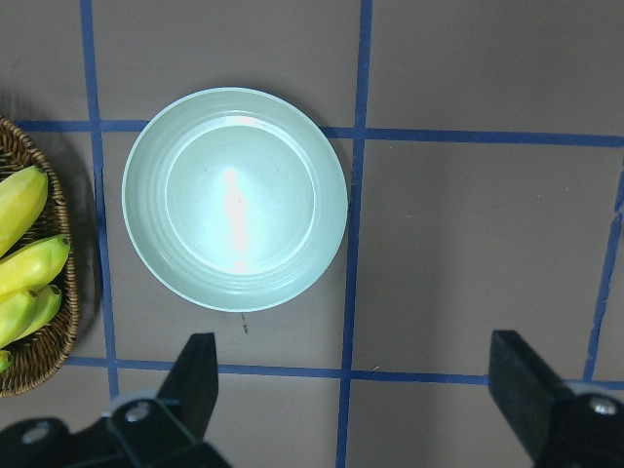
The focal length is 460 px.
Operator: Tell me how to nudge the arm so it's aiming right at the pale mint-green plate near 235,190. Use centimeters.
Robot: 9.4 cm left / 2.3 cm up.
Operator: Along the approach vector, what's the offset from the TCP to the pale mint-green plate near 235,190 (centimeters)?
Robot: 26.3 cm.
